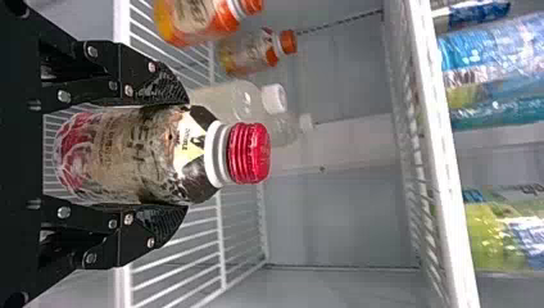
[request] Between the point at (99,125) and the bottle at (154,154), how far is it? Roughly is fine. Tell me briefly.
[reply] Around 5 cm.
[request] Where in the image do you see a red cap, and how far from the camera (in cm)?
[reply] (249,154), 17 cm
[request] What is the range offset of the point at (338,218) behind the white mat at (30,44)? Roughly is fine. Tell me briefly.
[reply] I don't see a white mat.
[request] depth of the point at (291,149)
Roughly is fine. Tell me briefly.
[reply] Around 58 cm.
